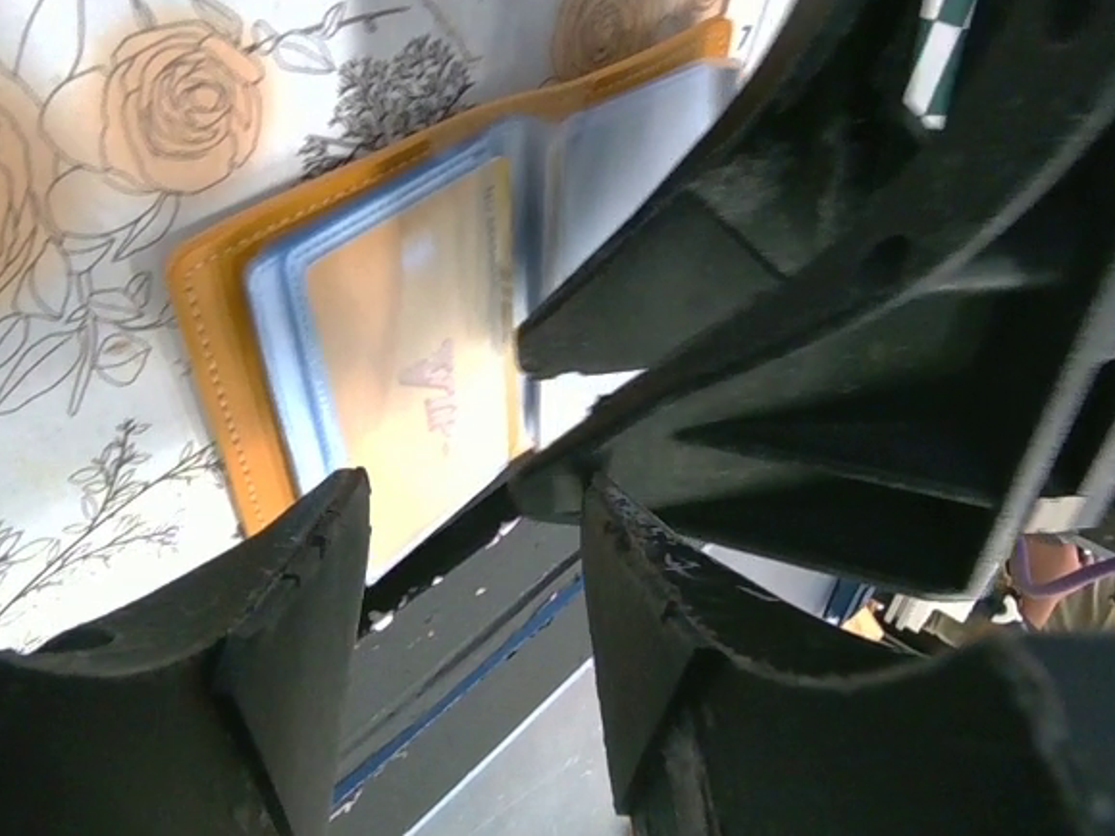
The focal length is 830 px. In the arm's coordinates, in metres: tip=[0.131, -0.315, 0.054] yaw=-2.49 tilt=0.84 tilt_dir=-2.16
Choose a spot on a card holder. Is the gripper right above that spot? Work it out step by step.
Card holder: pixel (253, 286)
Going straight down, the gripper lands at: (345, 404)
Gap right in the picture ≈ -0.016 m
Gap up in the picture ≈ 0.034 m
Picture right, in the arm's axes = (cos(yaw), sin(yaw)) = (cos(-2.49), sin(-2.49)) = (-0.795, -0.606)
Picture up, in the arm's axes = (-sin(yaw), cos(yaw)) = (0.606, -0.795)
Move = gap right · picture right + gap up · picture up = -0.016 · (-0.795, -0.606) + 0.034 · (0.606, -0.795) = (0.033, -0.017) m
New position = tip + move = (0.131, -0.315) + (0.033, -0.017) = (0.164, -0.332) m
Length of the move = √(0.033² + (-0.017)²) = 0.037 m
Lined up (within 0.02 m)? 0.037 ≥ 0.02, so no
